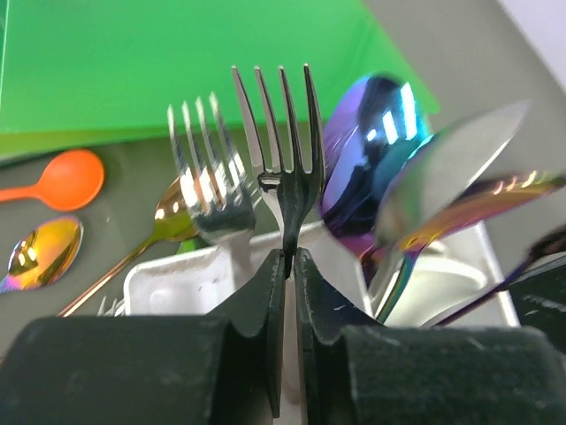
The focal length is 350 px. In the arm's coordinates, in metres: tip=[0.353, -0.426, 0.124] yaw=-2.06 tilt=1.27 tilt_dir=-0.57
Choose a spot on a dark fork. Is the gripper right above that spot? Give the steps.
Dark fork: at (301, 189)
Where the gripper would land: (289, 257)
Gap right in the image: about -0.003 m
Gap up in the image: about 0.019 m
Image right, in the arm's axes = (cos(yaw), sin(yaw)) = (cos(-2.06), sin(-2.06)) = (-0.470, -0.883)
Image up, in the arm's axes = (-sin(yaw), cos(yaw)) = (0.883, -0.470)
Move = gap right * image right + gap up * image up = -0.003 * (-0.470, -0.883) + 0.019 * (0.883, -0.470) = (0.018, -0.006) m
New position = tip + move = (0.353, -0.426) + (0.018, -0.006) = (0.371, -0.432) m
Length of the move = sqrt(0.018^2 + (-0.006)^2) = 0.019 m
Lined up (within 0.02 m)? 0.019 < 0.02, so yes
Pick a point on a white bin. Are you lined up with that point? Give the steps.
White bin: at (177, 279)
Where the gripper would land: (289, 257)
Gap right in the image: about -0.048 m
Gap up in the image: about -0.004 m
Image right, in the arm's axes = (cos(yaw), sin(yaw)) = (cos(-2.06), sin(-2.06)) = (-0.470, -0.883)
Image up, in the arm's axes = (-sin(yaw), cos(yaw)) = (0.883, -0.470)
Move = gap right * image right + gap up * image up = -0.048 * (-0.470, -0.883) + (-0.004) * (0.883, -0.470) = (0.019, 0.044) m
New position = tip + move = (0.353, -0.426) + (0.019, 0.044) = (0.372, -0.382) m
Length of the move = sqrt(0.019^2 + 0.044^2) = 0.048 m
Lined up (within 0.02 m)? 0.048 >= 0.02, so no
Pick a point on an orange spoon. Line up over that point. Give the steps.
Orange spoon: at (62, 180)
Where the gripper would land: (289, 257)
Gap right in the image: about -0.132 m
Gap up in the image: about 0.066 m
Image right, in the arm's axes = (cos(yaw), sin(yaw)) = (cos(-2.06), sin(-2.06)) = (-0.470, -0.883)
Image up, in the arm's axes = (-sin(yaw), cos(yaw)) = (0.883, -0.470)
Move = gap right * image right + gap up * image up = -0.132 * (-0.470, -0.883) + 0.066 * (0.883, -0.470) = (0.120, 0.086) m
New position = tip + move = (0.353, -0.426) + (0.120, 0.086) = (0.473, -0.340) m
Length of the move = sqrt(0.120^2 + 0.086^2) = 0.148 m
Lined up already (within 0.02 m)? 0.148 >= 0.02, so no
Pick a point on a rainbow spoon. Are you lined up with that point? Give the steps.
Rainbow spoon: at (40, 252)
Where the gripper would land: (289, 257)
Gap right in the image: about -0.132 m
Gap up in the image: about 0.016 m
Image right, in the arm's axes = (cos(yaw), sin(yaw)) = (cos(-2.06), sin(-2.06)) = (-0.470, -0.883)
Image up, in the arm's axes = (-sin(yaw), cos(yaw)) = (0.883, -0.470)
Move = gap right * image right + gap up * image up = -0.132 * (-0.470, -0.883) + 0.016 * (0.883, -0.470) = (0.076, 0.109) m
New position = tip + move = (0.353, -0.426) + (0.076, 0.109) = (0.429, -0.317) m
Length of the move = sqrt(0.076^2 + 0.109^2) = 0.133 m
Lined up (within 0.02 m)? 0.133 >= 0.02, so no
